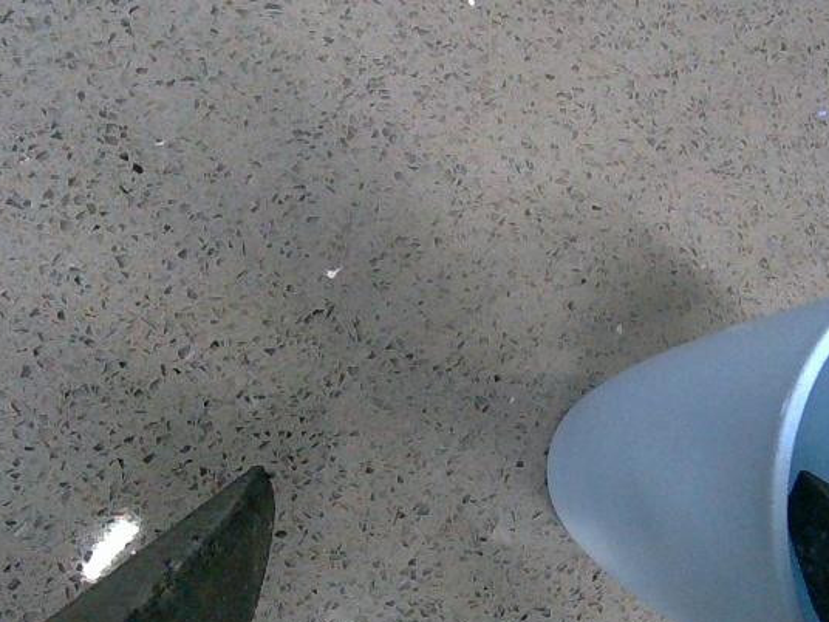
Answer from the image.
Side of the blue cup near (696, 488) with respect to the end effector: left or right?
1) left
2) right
2) right
